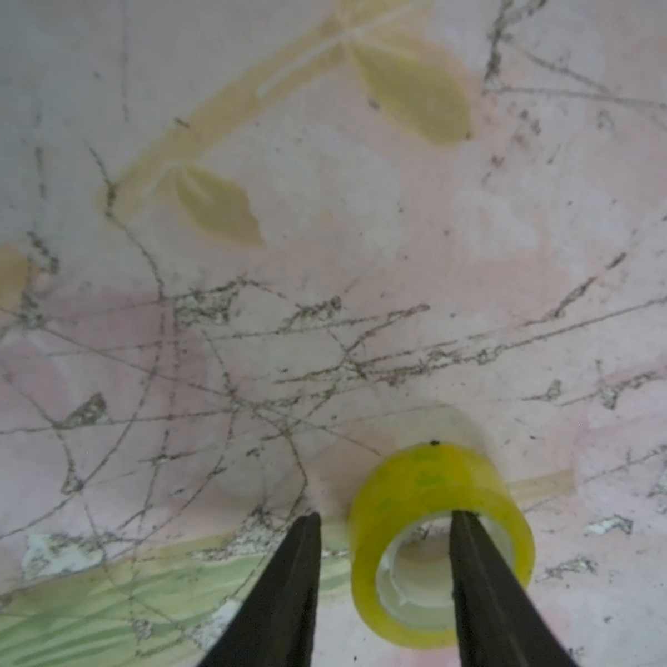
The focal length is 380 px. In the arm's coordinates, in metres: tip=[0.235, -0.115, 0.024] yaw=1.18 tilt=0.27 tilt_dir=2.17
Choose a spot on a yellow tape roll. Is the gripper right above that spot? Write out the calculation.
Yellow tape roll: pixel (433, 478)
Going straight down, the gripper lands at: (385, 536)
Offset right in the image ~ 0.013 m
Offset up in the image ~ 0.014 m
Image right, in the arm's axes = (cos(yaw), sin(yaw)) = (cos(1.18), sin(1.18)) = (0.381, 0.925)
Image up, in the arm's axes = (-sin(yaw), cos(yaw)) = (-0.925, 0.381)
Move = offset right * image right + offset up * image up = 0.013 * (0.381, 0.925) + 0.014 * (-0.925, 0.381) = (-0.008, 0.017) m
New position = tip + move = (0.235, -0.115) + (-0.008, 0.017) = (0.227, -0.098) m
Distance to move = sqrt((-0.008)**2 + 0.017**2) = 0.019 m
Lined up (within 0.02 m)? 0.019 < 0.02, so yes
